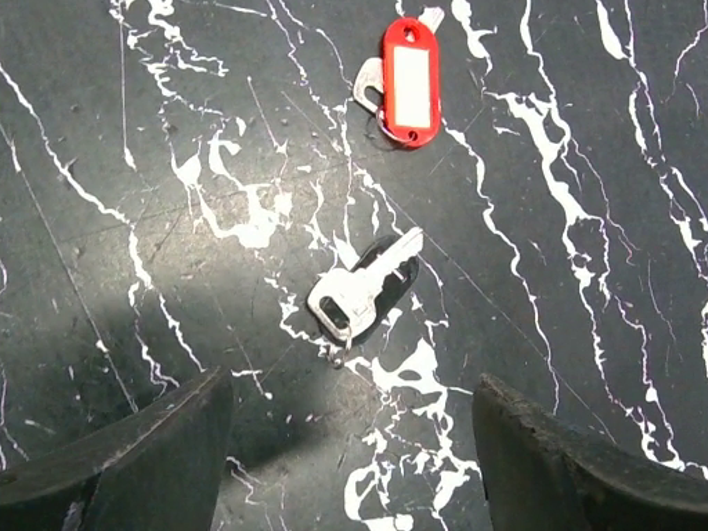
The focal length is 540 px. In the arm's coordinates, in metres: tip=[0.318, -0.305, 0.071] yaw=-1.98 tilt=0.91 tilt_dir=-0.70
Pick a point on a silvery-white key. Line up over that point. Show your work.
Silvery-white key: pixel (353, 291)
Where the gripper would land: (302, 365)
Offset right in the image ≈ 0.017 m
Offset up in the image ≈ 0.028 m
Image right, in the arm's axes = (cos(yaw), sin(yaw)) = (cos(-1.98), sin(-1.98)) = (-0.398, -0.917)
Image up, in the arm's axes = (-sin(yaw), cos(yaw)) = (0.917, -0.398)
Move = offset right · image right + offset up · image up = 0.017 · (-0.398, -0.917) + 0.028 · (0.917, -0.398) = (0.019, -0.027) m
New position = tip + move = (0.318, -0.305) + (0.019, -0.027) = (0.337, -0.332) m
Distance to move = √(0.019² + (-0.027)²) = 0.033 m
Lined up before moving (within 0.02 m)? 0.033 ≥ 0.02, so no
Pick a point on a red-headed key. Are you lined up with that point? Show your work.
Red-headed key: pixel (411, 53)
Where the gripper would land: (302, 365)
Offset right in the image ≈ 0.040 m
Offset up in the image ≈ 0.119 m
Image right, in the arm's axes = (cos(yaw), sin(yaw)) = (cos(-1.98), sin(-1.98)) = (-0.398, -0.917)
Image up, in the arm's axes = (-sin(yaw), cos(yaw)) = (0.917, -0.398)
Move = offset right · image right + offset up · image up = 0.040 · (-0.398, -0.917) + 0.119 · (0.917, -0.398) = (0.093, -0.084) m
New position = tip + move = (0.318, -0.305) + (0.093, -0.084) = (0.411, -0.389) m
Distance to move = √(0.093² + (-0.084)²) = 0.125 m
Lined up (within 0.02 m)? 0.125 ≥ 0.02, so no
